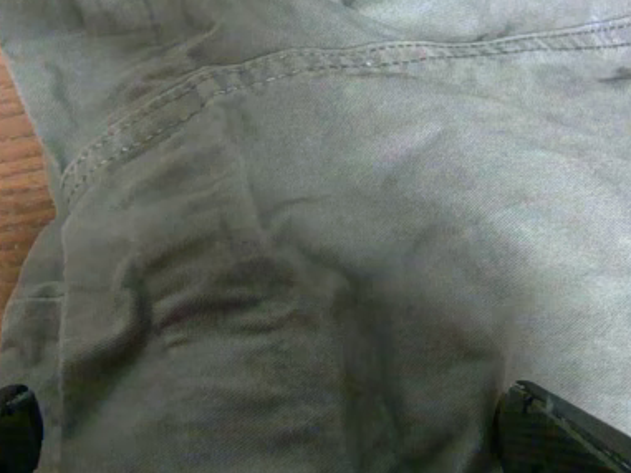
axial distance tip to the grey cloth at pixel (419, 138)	52 millimetres
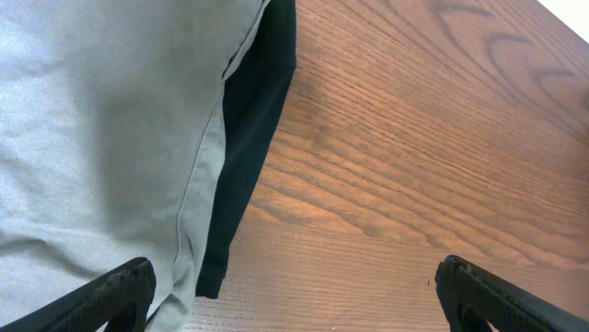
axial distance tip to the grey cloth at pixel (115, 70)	103 millimetres
